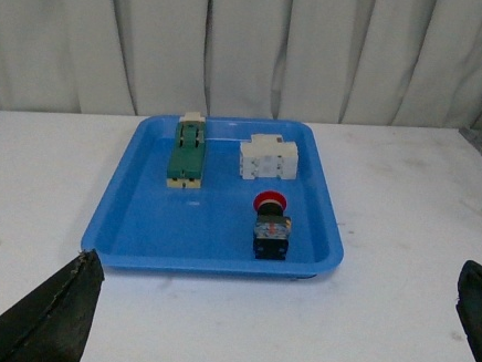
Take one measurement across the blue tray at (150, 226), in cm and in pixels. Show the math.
Actual size: about 26.1 cm
Edge pixels: (106, 190), (329, 200)
Size in pixels = sqrt((329 - 106)^2 + (200 - 190)^2) = 223 px
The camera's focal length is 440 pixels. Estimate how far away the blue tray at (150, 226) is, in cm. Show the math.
Depth = focal length * actual size / size in pixels = 440 * 26.1 / 223 = 51.5 cm
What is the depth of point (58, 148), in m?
0.665
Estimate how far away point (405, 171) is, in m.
0.639
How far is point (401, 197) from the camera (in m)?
0.581
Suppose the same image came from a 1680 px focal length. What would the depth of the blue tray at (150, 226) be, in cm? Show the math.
Depth = focal length * actual size / size in pixels = 1680 * 26.1 / 223 = 196.6 cm
